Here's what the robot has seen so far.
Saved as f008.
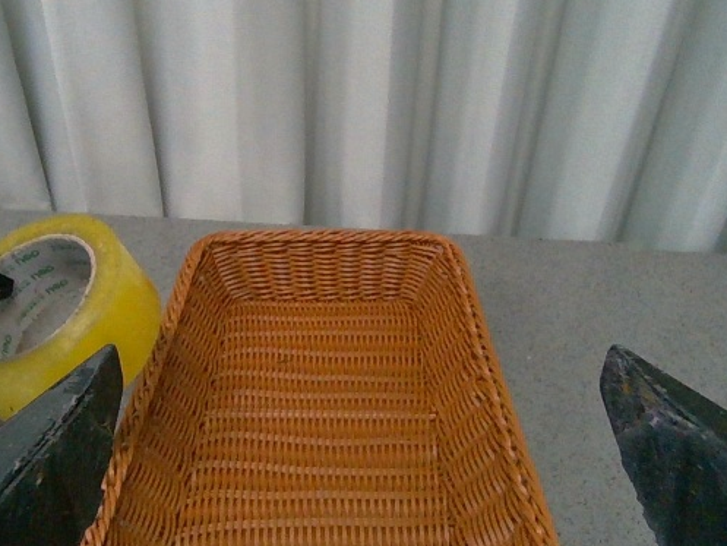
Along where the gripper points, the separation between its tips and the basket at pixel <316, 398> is 0.248 meters.
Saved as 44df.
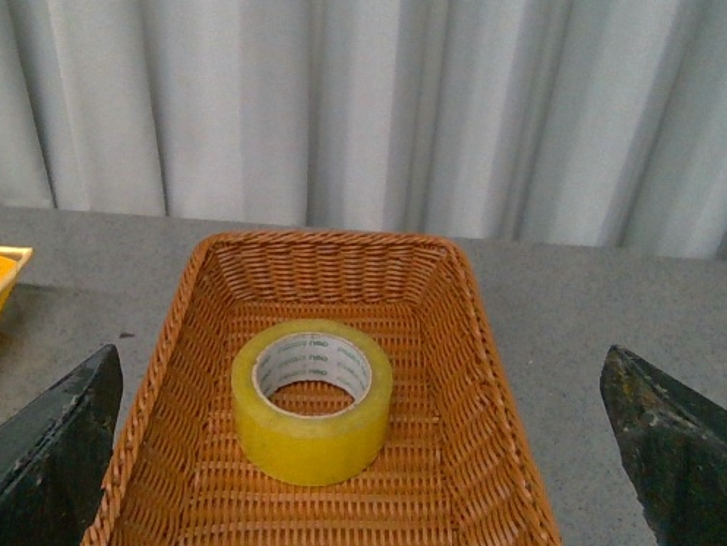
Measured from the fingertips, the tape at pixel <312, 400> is 0.371 meters away.
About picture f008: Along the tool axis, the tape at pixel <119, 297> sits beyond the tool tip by 0.171 meters.
